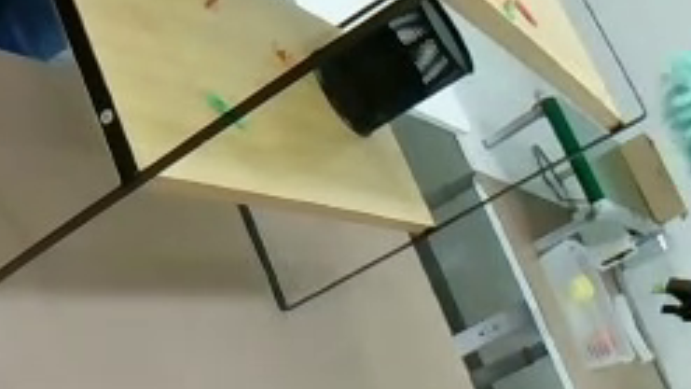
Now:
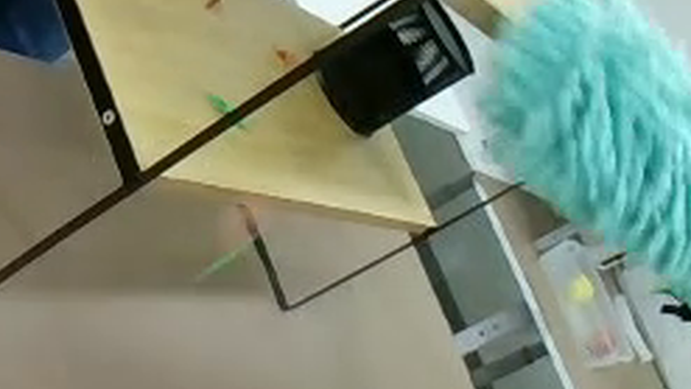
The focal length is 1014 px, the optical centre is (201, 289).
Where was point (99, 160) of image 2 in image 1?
[97, 160]
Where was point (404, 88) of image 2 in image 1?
[403, 87]
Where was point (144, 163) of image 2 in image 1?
[142, 163]
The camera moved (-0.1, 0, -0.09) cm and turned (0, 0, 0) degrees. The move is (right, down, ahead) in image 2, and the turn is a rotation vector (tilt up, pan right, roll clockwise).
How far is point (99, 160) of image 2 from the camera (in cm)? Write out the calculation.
Match in image 1: (97, 160)
Lens distortion: small
Without the rotation = (97, 160) rotated by (0, 0, 0) degrees = (97, 160)
Parallax in x = 97 - 99 = -2 px, too small to triangulate
Depth ~ 77.5 cm
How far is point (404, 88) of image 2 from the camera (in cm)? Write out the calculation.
Match in image 1: (403, 87)
Lens distortion: small
Without the rotation = (403, 87) rotated by (0, 0, 0) degrees = (403, 87)
Parallax in x = 403 - 404 = -1 px, too small to triangulate
Depth ~ 76.5 cm
